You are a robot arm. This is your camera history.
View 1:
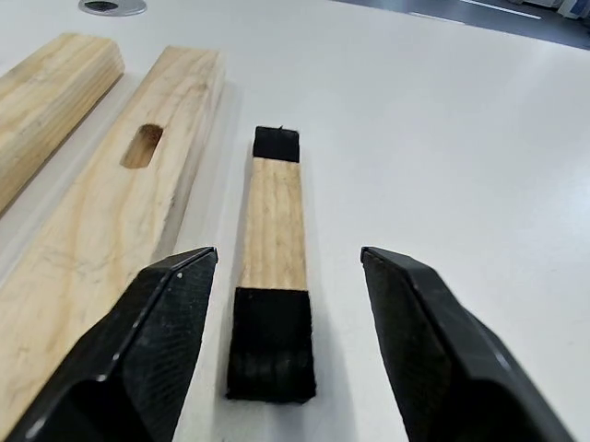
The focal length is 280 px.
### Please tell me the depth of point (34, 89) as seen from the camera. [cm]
12.8 centimeters

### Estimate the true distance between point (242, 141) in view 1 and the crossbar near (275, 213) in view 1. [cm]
6.5 centimeters

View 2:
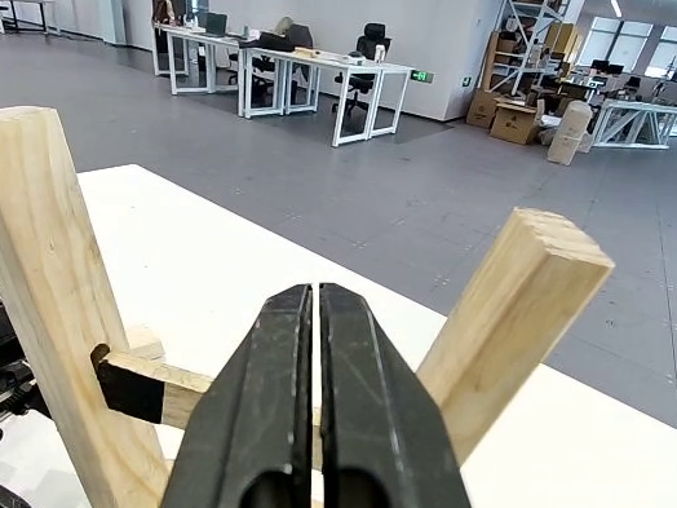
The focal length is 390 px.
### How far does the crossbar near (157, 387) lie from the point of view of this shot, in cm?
14.0 centimeters

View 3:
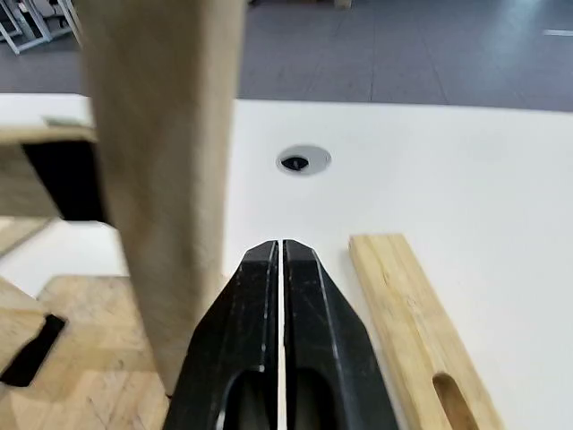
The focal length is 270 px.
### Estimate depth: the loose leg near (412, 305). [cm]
15.7 centimeters

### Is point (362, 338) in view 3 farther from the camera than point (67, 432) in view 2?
no

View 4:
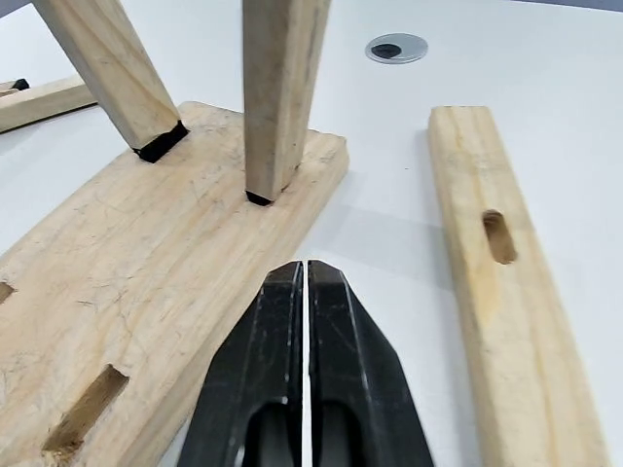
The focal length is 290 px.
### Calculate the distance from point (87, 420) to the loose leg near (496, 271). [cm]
18.5 centimeters

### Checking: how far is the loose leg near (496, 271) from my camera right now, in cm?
13.7 centimeters

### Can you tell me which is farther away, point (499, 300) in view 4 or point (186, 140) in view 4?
point (186, 140) in view 4

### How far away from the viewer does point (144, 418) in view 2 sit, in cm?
14.5 centimeters

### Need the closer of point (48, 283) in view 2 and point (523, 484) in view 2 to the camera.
point (48, 283) in view 2

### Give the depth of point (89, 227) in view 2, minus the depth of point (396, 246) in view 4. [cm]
-4.2 centimeters

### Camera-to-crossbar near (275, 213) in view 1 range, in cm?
12.6 centimeters

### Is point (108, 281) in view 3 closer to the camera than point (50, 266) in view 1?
no

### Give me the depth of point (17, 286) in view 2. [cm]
11.5 centimeters

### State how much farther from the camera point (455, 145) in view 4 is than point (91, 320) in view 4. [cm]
4.8 centimeters

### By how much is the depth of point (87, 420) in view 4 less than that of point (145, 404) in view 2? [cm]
2.6 centimeters

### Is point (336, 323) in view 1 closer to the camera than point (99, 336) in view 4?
yes

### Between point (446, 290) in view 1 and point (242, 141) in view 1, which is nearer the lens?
point (446, 290) in view 1

